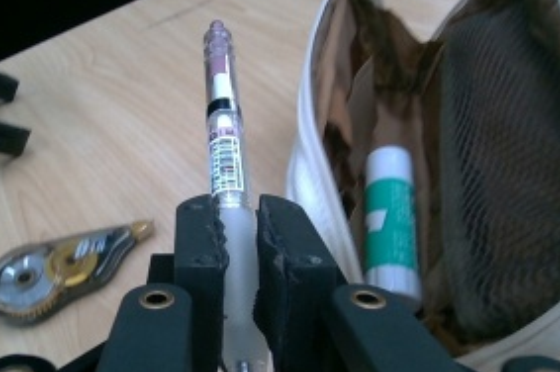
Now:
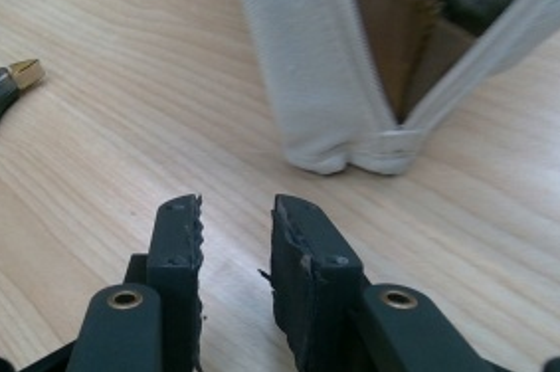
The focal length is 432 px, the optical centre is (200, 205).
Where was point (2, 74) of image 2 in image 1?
[126, 231]
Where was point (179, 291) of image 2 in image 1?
on the gripper
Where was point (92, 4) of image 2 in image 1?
[195, 158]
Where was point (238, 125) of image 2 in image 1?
hidden
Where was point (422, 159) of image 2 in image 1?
out of view
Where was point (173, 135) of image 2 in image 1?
hidden
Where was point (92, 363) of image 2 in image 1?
on the gripper
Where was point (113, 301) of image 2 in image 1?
on the gripper
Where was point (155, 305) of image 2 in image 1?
on the gripper
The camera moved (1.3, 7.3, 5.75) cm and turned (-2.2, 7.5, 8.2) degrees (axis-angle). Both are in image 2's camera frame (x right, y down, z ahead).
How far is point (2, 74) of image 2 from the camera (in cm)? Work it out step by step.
In image 1: (126, 231)
Lens distortion: small
Without the rotation = (126, 231) rotated by (2.2, -7.5, -8.2) degrees = (70, 230)
Disparity in y = 230 − 74 = 156 px
Pixels from centre = 230 − 205 = 25 px
Depth = (focal length × move down − pixels from centre × move ahead) / disparity = (432 × 7.3 − 25 × 5.75) / 156 = (3153.6 − 143.75) / 156 = 3009.85 / 156 = 19.3 cm
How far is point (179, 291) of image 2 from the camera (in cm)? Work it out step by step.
In image 1: it moves with the camera, so can't triangulate
Estimated depth ≈ 7.1 cm
